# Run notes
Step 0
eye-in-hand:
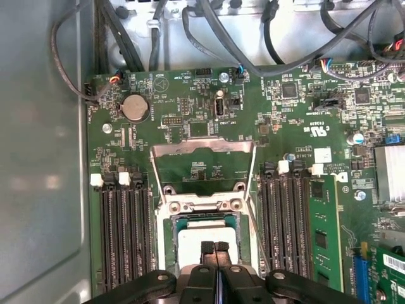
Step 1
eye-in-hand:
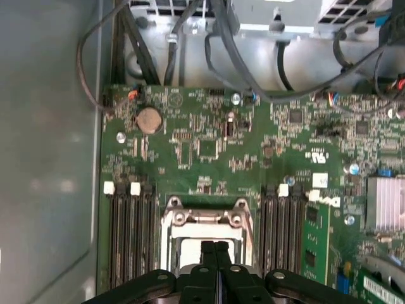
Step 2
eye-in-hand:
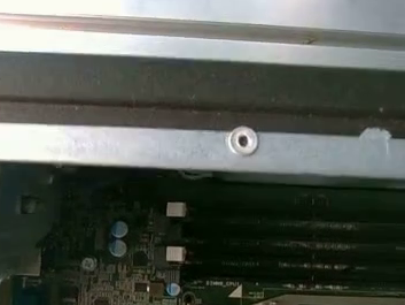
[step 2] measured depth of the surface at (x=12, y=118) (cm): 8
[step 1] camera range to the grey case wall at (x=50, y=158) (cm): 14
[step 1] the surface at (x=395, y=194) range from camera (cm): 20
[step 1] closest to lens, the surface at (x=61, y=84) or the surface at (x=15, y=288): surface at (x=15, y=288)
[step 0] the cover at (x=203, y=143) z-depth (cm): 20
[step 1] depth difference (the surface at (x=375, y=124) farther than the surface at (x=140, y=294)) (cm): 12
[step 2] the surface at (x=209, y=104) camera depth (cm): 8
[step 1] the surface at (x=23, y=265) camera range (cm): 12
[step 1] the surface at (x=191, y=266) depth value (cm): 12
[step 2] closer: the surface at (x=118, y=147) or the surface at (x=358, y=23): surface at (x=118, y=147)
